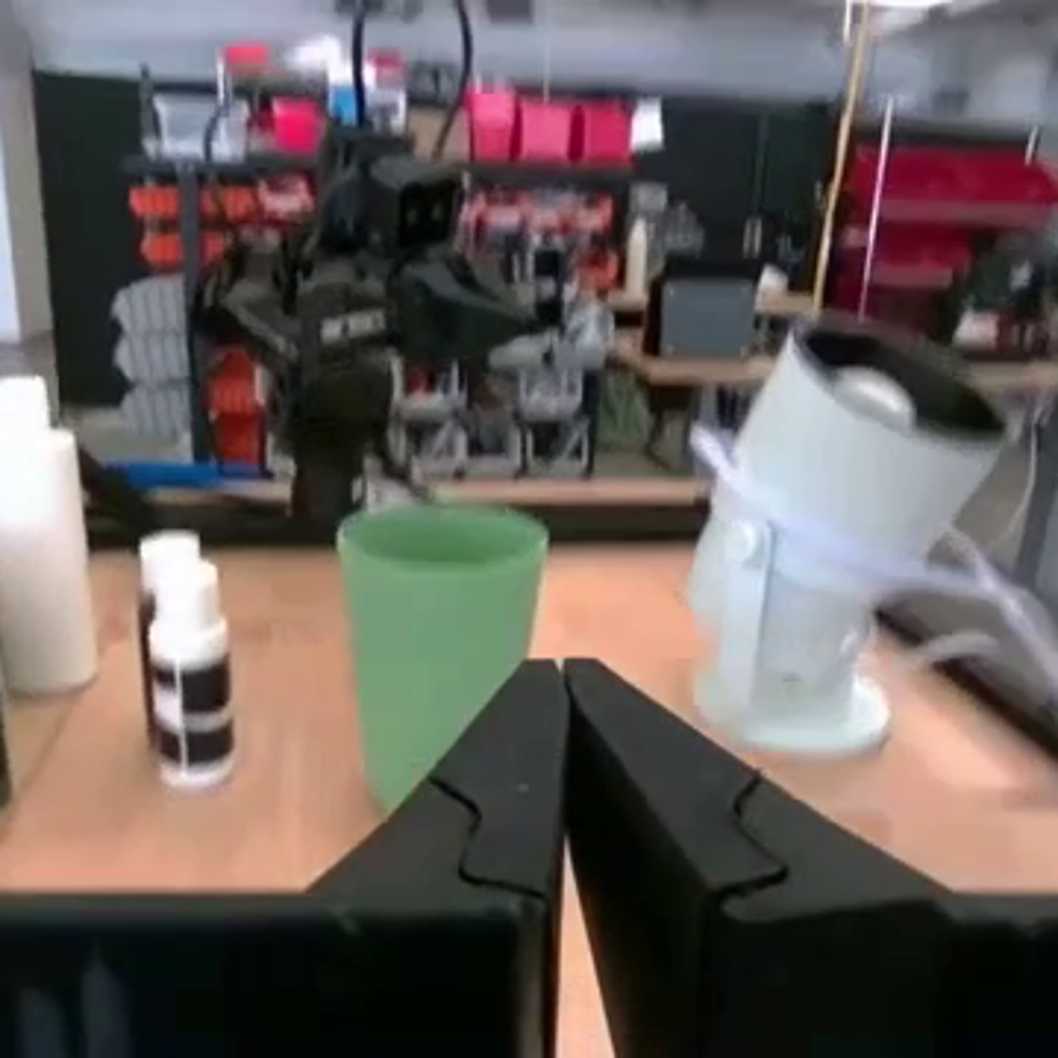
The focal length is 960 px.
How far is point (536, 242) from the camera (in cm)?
219.5
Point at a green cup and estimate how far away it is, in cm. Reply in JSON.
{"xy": [421, 636], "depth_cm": 36.6}
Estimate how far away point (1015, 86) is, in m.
4.33
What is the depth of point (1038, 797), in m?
0.45
